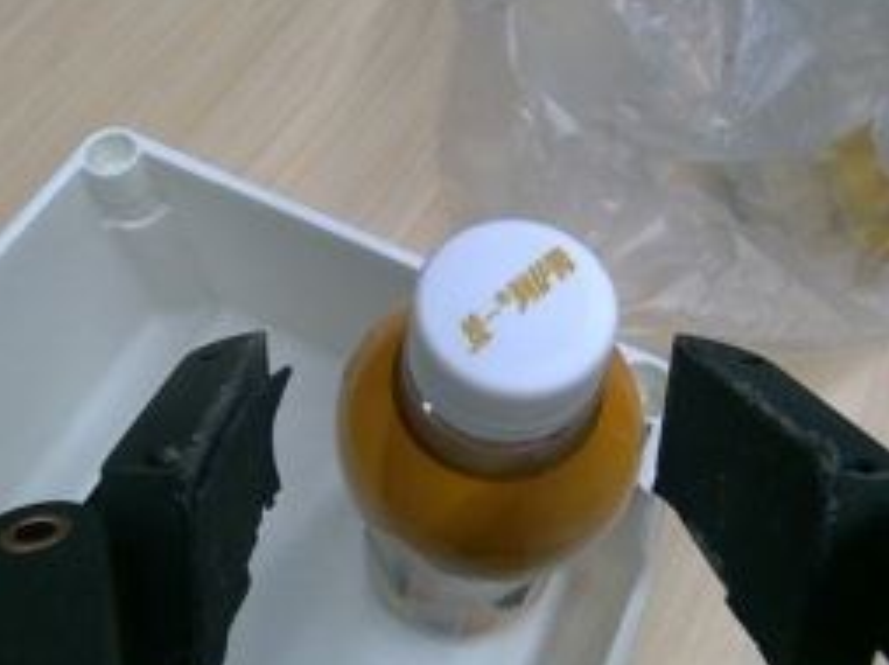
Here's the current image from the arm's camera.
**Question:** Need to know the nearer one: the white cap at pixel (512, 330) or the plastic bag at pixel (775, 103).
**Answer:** The white cap.

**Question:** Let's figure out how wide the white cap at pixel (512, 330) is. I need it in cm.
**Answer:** Roughly 2.8 centimeters.

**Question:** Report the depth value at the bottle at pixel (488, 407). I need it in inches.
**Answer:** Roughly 4.2 inches from the viewpoint.

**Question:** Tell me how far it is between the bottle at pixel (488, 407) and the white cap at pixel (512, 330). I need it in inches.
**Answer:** Just about 0.4 inches.

